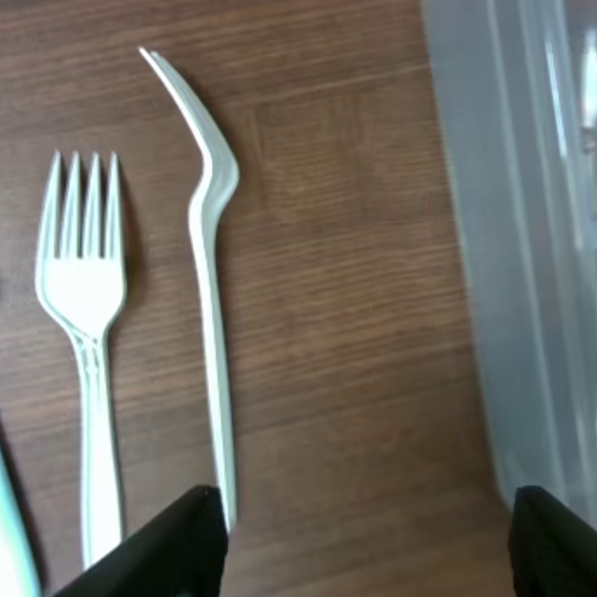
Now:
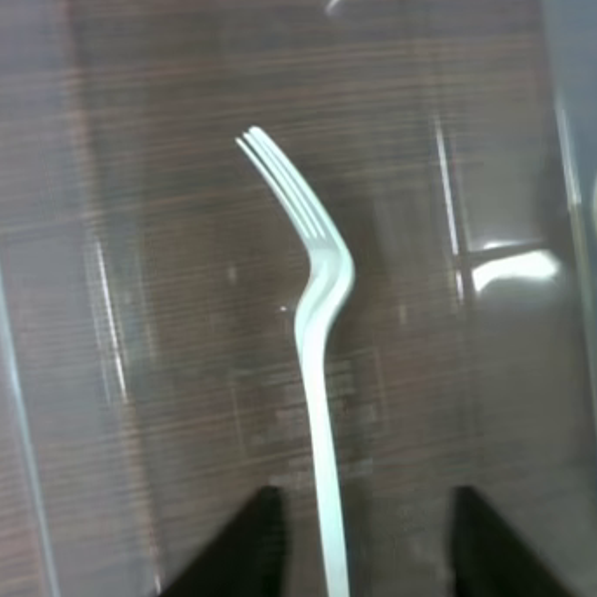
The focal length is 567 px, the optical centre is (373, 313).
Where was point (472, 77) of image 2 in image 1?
out of view
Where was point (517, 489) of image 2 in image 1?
out of view
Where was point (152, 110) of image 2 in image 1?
out of view
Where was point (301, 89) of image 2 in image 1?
out of view
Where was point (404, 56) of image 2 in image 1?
out of view
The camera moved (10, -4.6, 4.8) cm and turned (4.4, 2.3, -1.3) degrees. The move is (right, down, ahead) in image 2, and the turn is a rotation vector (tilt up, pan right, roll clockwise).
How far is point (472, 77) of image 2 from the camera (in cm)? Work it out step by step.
Same point in image 1: out of view, so can't triangulate
Depth by eye: about 19.6 cm
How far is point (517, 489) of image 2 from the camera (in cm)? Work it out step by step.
Same point in image 1: out of view, so can't triangulate
Depth by eye: about 20.2 cm
